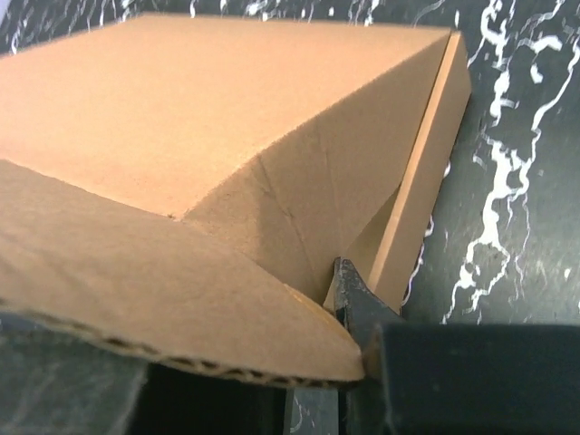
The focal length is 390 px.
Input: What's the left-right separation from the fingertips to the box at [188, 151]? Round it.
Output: left 3 centimeters
